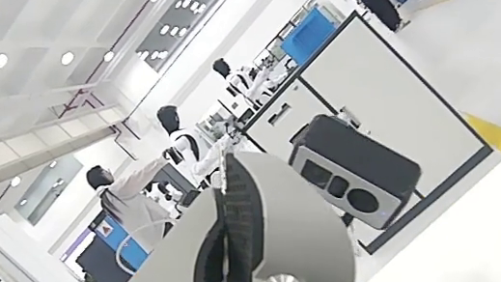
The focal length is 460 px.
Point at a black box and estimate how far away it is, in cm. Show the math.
Position in the image: (356, 170)
Opposite edges: (291, 140), (405, 207)
Size in the image = √((405 − 291)² + (207 − 140)²) = 132 px
Real size ≈ 6.8 cm
Depth = focal length × real size ÷ size in the image = 460 × 6.8 ÷ 132 = 23.7 cm
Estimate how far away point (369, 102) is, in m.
2.259
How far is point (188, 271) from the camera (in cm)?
10.4
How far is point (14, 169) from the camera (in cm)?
554.6
